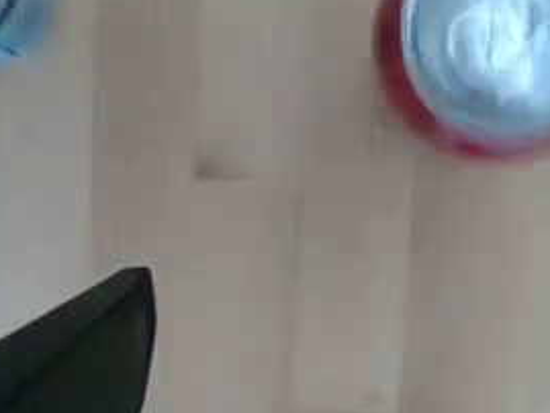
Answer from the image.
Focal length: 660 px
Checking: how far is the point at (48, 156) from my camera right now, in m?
0.30 metres.
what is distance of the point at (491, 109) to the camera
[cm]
16 centimetres.
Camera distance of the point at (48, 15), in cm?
28 centimetres.
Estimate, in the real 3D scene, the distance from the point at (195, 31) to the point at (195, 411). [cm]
17 centimetres.
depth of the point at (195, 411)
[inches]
12 inches.
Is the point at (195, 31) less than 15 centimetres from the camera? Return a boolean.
False
